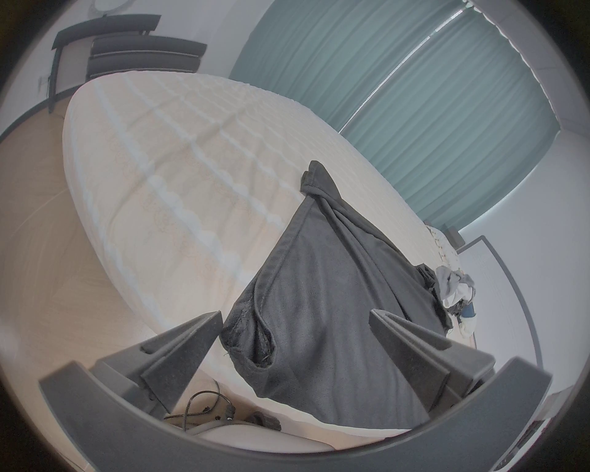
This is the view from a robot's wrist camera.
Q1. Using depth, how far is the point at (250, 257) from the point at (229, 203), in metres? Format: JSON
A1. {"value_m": 0.067}

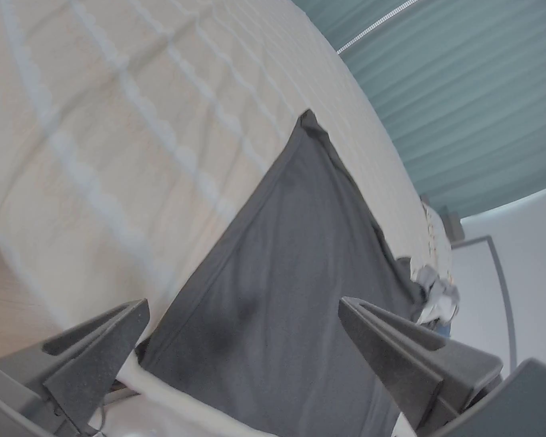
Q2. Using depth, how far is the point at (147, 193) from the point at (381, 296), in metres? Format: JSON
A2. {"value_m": 0.416}

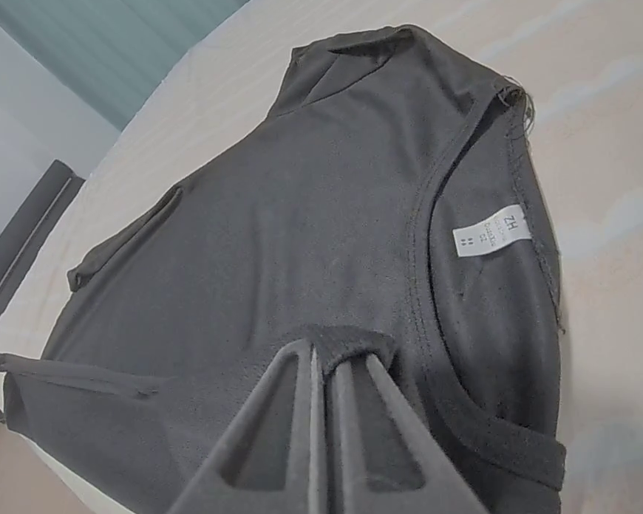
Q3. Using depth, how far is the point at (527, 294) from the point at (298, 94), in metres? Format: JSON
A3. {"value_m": 0.296}

